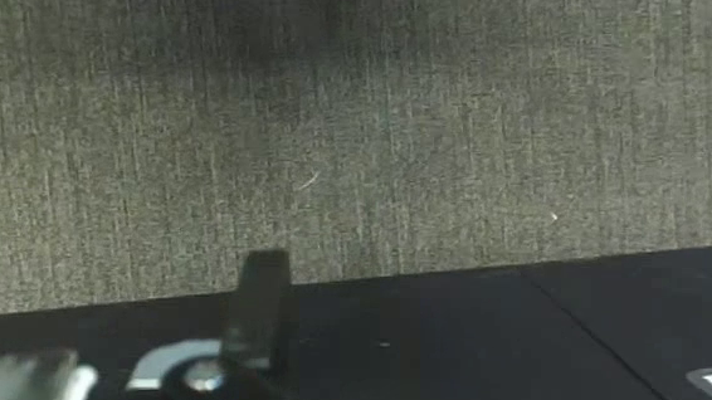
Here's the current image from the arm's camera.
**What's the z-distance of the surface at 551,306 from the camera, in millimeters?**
Roughly 968 mm from the viewpoint.

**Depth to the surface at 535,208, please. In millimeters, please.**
The camera is 1169 mm from the surface at 535,208.

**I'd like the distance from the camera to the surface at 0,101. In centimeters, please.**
I'd estimate 113.6 cm.

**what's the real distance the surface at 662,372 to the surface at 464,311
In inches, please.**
That's roughly 10.5 in.

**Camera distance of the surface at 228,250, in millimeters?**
Roughly 1167 mm from the viewpoint.

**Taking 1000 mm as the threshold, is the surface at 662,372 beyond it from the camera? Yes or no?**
no

